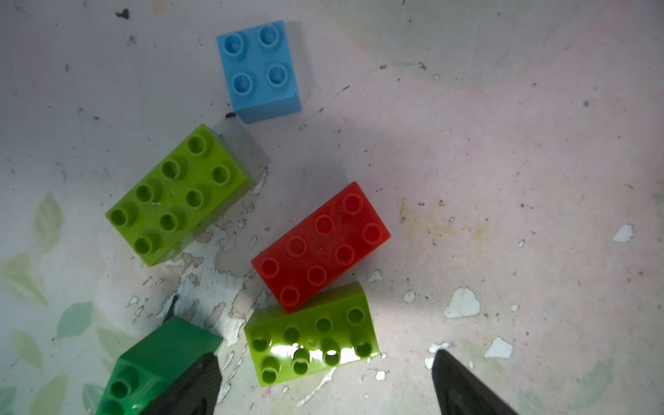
Query: If you slide a sheet of paper up over the printed photo from its bottom edge, which of the green square brick @ 150,365 or the light-blue brick @ 254,51 gets hidden first?
Result: the green square brick
Query: After mirroring the image horizontally, which of the two has the larger x coordinate, the green square brick @ 150,365 or the light-blue brick @ 254,51?
Result: the green square brick
Query: If the picture were mirrored vertically, on which side of the green square brick @ 150,365 would the light-blue brick @ 254,51 show up, right or left?
Result: right
Query: If the lime green brick @ 199,180 were moved across to the opposite side of the gripper, which way would it go in the image, left or right?
Result: right
Query: With the camera held level facing south, which way from centre lies the lime green brick @ 199,180, east or west?
Result: east
